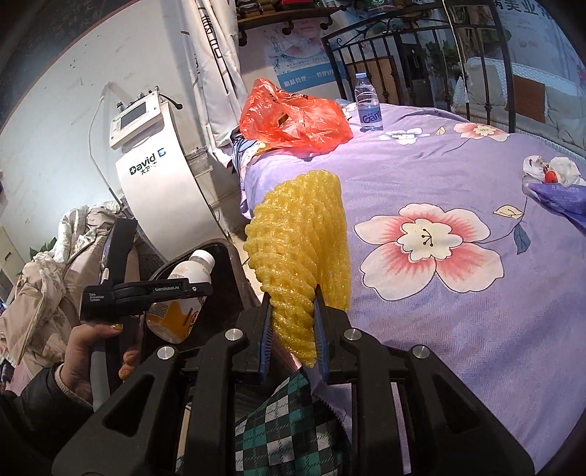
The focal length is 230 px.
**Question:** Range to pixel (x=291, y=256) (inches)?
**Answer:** 4.4 in

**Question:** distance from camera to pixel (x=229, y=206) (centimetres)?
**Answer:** 155.5 cm

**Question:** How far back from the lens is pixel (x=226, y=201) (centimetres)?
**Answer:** 153.0 cm

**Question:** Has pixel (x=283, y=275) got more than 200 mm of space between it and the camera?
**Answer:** No

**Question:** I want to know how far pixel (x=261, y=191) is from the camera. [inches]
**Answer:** 18.4 in

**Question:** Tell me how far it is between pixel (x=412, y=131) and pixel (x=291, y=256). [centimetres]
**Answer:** 57.1 cm

